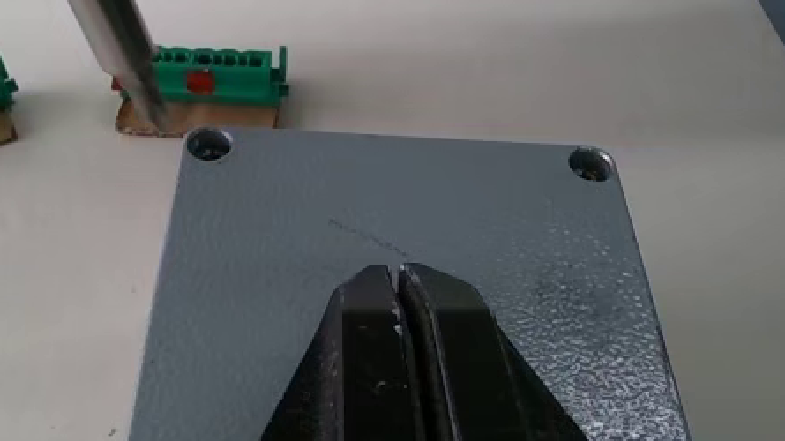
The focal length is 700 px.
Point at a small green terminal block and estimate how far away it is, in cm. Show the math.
Position in the image: (196, 76)
Endpoints: (221, 50), (221, 103)
Size in pixels = 103 - 50 = 53 px
Physical size ≈ 1.5 cm
Distance from the camera = focal length × physical size / size in pixels = 700 × 1.5 / 53 = 19.8 cm
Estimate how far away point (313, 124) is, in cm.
20.9
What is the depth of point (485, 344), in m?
0.081
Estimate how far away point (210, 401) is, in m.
0.094
